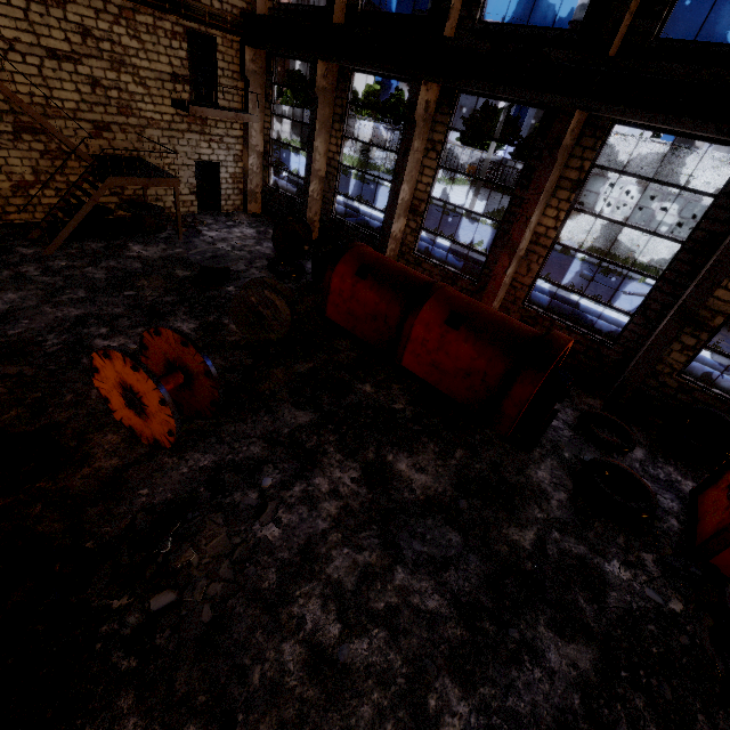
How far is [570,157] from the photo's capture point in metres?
9.79

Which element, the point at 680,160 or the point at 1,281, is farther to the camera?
the point at 680,160

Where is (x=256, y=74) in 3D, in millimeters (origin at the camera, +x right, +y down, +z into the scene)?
(-4607, -12278, 15438)

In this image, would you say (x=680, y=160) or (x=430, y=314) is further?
(x=680, y=160)

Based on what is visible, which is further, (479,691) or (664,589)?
(664,589)

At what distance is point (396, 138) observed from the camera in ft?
132

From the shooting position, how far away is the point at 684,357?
9625mm

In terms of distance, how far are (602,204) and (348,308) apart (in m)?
46.6

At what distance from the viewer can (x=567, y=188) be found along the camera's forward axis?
10.1 metres

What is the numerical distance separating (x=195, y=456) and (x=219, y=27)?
16.5 m

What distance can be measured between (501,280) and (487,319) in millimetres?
3350

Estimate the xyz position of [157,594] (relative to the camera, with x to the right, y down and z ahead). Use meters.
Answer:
(-2.68, 2.98, 4.73)

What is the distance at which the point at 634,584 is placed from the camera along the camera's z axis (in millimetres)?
6219

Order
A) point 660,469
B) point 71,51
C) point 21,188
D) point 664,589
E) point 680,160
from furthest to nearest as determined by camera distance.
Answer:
point 680,160 → point 21,188 → point 71,51 → point 660,469 → point 664,589

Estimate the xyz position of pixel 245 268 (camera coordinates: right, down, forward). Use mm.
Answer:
(-4317, -3491, 13219)

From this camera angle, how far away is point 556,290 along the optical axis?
19.7 m

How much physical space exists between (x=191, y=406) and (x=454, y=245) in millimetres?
19944

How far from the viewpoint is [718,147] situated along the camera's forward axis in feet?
224

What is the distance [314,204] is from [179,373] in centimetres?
1170

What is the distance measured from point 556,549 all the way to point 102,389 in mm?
8453

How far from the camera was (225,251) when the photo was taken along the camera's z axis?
12219 millimetres

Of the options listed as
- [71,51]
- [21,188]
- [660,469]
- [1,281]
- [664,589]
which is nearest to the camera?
[664,589]

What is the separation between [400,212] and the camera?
13.1 meters
